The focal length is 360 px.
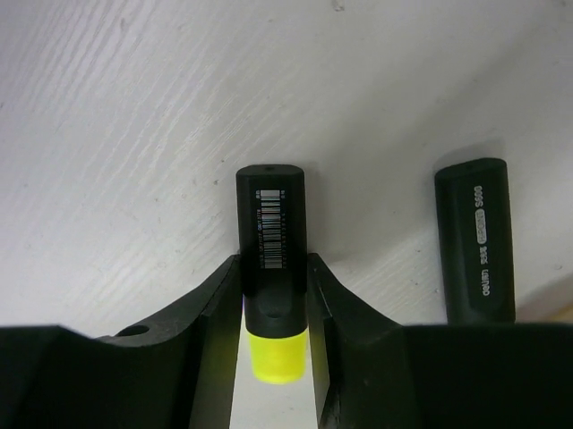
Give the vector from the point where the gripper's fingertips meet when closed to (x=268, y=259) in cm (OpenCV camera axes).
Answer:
(-0.2, -0.3, -1.7)

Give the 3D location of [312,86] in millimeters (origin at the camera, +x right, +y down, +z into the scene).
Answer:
(8, -43, 115)

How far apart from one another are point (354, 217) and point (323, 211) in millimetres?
13

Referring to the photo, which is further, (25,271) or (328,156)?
(25,271)

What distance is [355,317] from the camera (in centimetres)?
7.9

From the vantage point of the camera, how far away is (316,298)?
9.8cm

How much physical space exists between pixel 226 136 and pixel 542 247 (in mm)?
134

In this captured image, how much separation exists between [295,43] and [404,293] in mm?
113

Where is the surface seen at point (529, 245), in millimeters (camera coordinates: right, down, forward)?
(99, 12, 144)

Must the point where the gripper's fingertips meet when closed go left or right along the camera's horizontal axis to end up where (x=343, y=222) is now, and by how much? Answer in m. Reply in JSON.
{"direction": "right", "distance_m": 0.027}

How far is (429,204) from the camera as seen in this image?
0.136m

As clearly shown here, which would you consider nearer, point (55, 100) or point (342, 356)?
point (342, 356)

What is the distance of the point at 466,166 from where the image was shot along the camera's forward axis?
123mm

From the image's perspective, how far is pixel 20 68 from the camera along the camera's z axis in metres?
0.114

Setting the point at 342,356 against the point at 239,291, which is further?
the point at 239,291

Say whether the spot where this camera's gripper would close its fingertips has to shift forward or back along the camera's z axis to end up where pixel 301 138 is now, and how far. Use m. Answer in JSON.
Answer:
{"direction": "back", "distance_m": 0.025}

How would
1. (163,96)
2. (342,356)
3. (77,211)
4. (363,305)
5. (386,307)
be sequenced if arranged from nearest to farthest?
(342,356) < (363,305) < (163,96) < (77,211) < (386,307)

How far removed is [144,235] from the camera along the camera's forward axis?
14.6cm

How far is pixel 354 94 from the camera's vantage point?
11.6cm

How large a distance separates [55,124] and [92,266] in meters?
0.063

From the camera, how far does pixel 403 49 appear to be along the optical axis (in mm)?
109

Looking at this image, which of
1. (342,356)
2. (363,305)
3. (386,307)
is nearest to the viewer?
(342,356)

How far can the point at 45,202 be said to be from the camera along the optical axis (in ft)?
0.457

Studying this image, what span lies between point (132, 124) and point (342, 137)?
74 millimetres

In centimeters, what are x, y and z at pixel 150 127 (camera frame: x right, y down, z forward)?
(-4.8, -3.1, 12.3)

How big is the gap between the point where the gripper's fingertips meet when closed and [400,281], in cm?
5.6

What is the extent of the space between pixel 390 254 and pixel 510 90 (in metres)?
0.073
